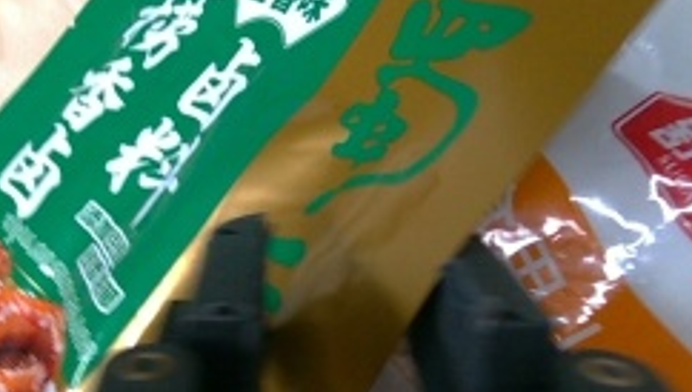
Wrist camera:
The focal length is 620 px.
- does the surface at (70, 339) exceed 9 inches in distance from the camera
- no
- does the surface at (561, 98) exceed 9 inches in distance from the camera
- no
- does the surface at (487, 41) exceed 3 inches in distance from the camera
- yes
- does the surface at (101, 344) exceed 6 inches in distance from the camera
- no
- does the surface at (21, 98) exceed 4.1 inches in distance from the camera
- yes
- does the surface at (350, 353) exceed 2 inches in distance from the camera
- yes
